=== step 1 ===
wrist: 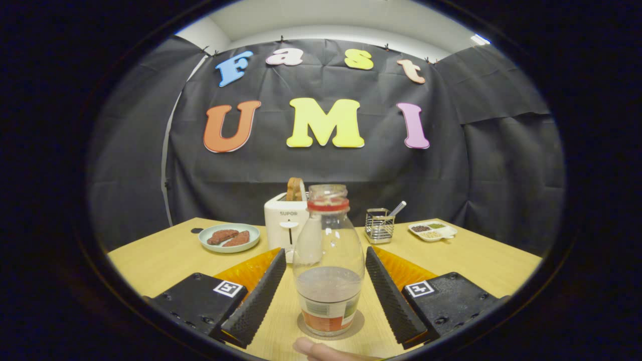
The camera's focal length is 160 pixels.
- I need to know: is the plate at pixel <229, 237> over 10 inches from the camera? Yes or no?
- Yes.
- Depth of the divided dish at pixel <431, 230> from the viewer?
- Approx. 17.6 inches.
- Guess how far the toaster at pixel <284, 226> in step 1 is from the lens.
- Approx. 12.6 inches.
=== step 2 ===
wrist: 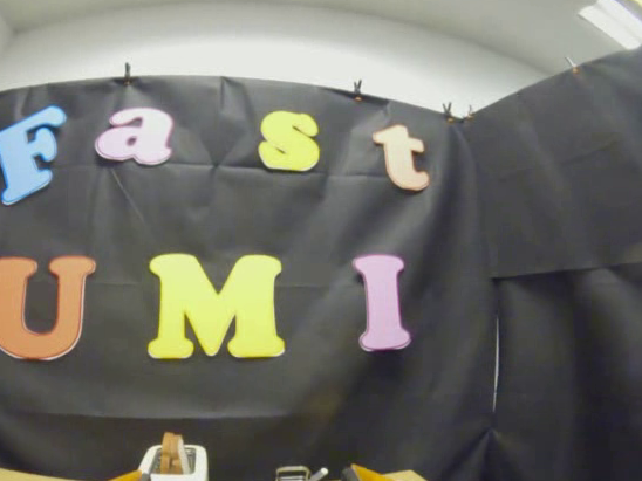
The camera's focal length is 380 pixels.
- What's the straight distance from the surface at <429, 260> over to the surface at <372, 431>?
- Approx. 23.4 inches.
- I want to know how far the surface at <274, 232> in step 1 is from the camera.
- Approx. 13.3 inches.
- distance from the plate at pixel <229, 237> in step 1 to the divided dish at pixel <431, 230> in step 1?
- Approx. 25.7 inches.
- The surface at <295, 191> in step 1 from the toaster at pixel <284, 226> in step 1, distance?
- Approx. 4.6 inches.
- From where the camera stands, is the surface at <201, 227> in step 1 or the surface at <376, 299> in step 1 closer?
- The surface at <376, 299> in step 1.
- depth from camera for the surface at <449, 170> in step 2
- Approx. 51.3 inches.
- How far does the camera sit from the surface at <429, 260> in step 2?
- Approx. 45.0 inches.
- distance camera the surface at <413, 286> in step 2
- Approx. 43.0 inches.
